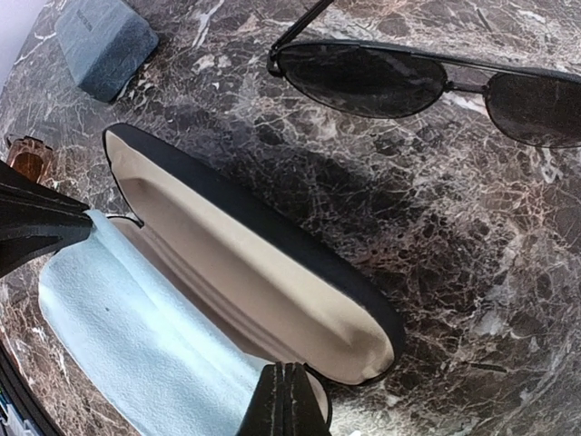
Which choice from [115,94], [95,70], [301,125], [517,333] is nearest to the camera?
[517,333]

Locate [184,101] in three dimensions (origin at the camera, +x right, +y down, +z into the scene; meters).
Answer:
(-0.058, -0.070, 0.171)

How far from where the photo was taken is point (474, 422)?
0.096 m

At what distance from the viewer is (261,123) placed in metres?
0.150

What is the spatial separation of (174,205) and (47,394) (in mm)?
257

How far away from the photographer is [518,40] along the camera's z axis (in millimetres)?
106

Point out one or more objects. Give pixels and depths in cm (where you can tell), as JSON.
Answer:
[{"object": "grey-blue case", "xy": [104, 41], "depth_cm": 16.5}, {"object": "black sunglasses", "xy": [363, 81]}, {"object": "open black case", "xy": [237, 273], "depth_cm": 11.7}, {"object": "brownish sunglasses", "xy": [29, 159], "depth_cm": 20.8}]

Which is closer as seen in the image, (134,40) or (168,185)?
(168,185)

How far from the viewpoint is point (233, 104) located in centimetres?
15.8

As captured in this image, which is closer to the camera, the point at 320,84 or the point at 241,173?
the point at 320,84

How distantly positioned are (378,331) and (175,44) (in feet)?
0.688

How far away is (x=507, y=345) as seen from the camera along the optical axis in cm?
9.7

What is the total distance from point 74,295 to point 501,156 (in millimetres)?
199

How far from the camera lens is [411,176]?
0.121 meters

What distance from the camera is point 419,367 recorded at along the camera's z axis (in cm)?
11.0

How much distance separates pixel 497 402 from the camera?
94 millimetres

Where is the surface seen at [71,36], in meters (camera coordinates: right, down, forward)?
(-0.179, -0.154, 0.191)

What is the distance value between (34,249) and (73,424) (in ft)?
0.636
